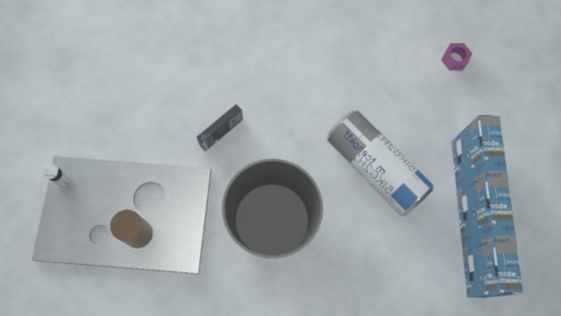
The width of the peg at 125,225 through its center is 3.4cm.
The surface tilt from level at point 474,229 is 90 degrees.
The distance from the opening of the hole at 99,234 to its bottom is 0.8cm.
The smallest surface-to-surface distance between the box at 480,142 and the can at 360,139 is 3.9cm.
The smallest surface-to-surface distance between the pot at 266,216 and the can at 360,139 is 6.4cm.
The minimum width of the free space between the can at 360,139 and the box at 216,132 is 10.8cm.
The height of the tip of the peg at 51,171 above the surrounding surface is 3.7cm.
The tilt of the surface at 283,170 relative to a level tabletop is 84 degrees.
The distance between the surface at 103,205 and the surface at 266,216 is 19.3cm.
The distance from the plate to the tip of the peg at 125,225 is 5.8cm.
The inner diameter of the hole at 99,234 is 2.4cm.
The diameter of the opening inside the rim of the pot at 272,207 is 10.3cm.
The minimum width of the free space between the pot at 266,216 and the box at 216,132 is 7.0cm.
